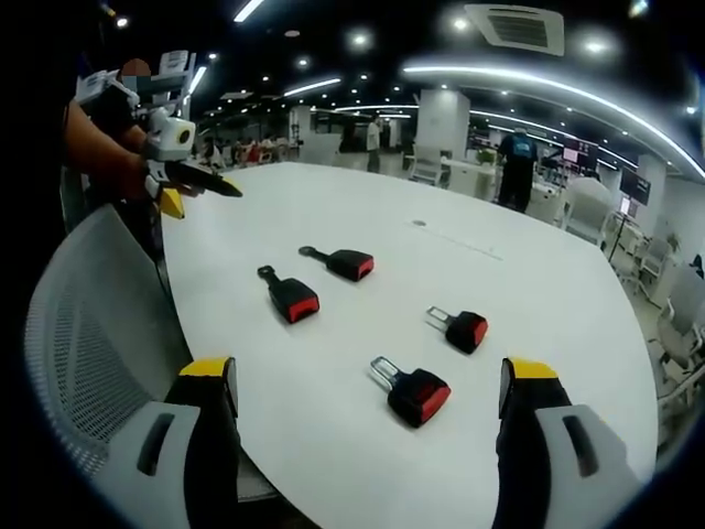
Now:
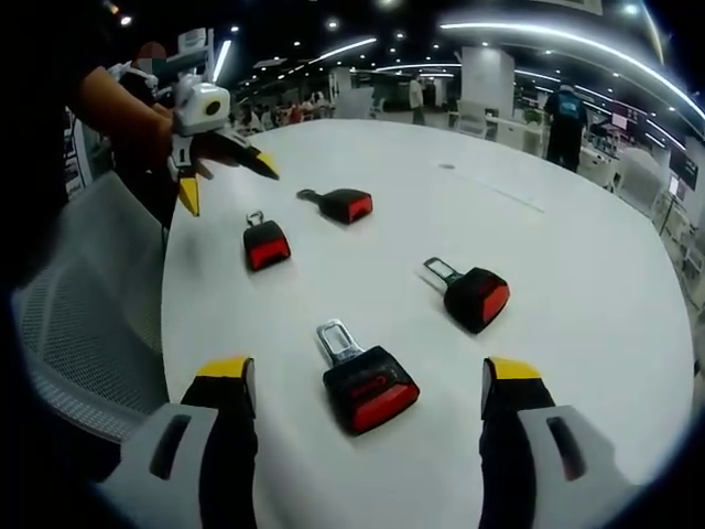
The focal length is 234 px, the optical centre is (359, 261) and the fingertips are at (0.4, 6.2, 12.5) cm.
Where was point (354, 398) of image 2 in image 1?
[418, 401]
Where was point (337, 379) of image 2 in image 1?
[403, 391]
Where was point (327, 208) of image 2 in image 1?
[335, 267]
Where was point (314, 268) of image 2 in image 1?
[343, 319]
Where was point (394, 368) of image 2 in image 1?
[436, 378]
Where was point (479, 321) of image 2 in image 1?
[473, 345]
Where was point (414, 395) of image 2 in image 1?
[448, 394]
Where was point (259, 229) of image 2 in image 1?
[285, 286]
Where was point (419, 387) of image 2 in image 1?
[450, 388]
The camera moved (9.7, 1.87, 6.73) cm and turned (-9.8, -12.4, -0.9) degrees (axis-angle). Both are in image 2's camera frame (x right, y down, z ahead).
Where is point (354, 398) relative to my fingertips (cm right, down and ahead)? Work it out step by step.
Match in image 1: (418, 401)
Lens distortion: too large to triangulate
Depth ~ 12.3 cm
Right of the camera ~ -0.3 cm
Down from the camera ~ 8.2 cm
Offset = (right, down, depth) - fingertips = (-0.3, 8.2, 12.3) - (0.4, 6.2, 12.5) = (-0.7, 2.0, -0.2) cm
Is that point where the fingertips would close? no
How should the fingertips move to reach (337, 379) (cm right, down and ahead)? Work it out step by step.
Match in image 1: (403, 391)
Lens distortion: too large to triangulate
Depth ~ 13.5 cm
Right of the camera ~ -1.4 cm
Down from the camera ~ 7.5 cm
Offset = (right, down, depth) - fingertips = (-1.4, 7.5, 13.5) - (0.4, 6.2, 12.5) = (-1.8, 1.3, 1.0) cm
Is that point where the fingertips would close? maybe
